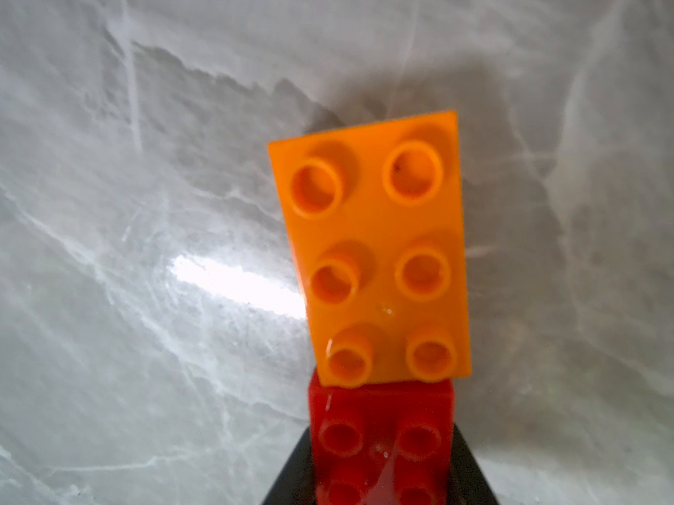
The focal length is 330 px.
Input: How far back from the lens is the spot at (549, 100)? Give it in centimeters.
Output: Roughly 6.3 cm
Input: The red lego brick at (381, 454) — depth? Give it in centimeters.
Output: Roughly 7.3 cm
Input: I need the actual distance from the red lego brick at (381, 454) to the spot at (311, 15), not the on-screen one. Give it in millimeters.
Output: Roughly 89 mm
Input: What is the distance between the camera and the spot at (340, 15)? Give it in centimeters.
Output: Roughly 6.6 cm
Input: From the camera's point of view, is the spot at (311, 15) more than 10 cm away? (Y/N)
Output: N
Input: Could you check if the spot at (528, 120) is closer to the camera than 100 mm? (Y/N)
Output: Y
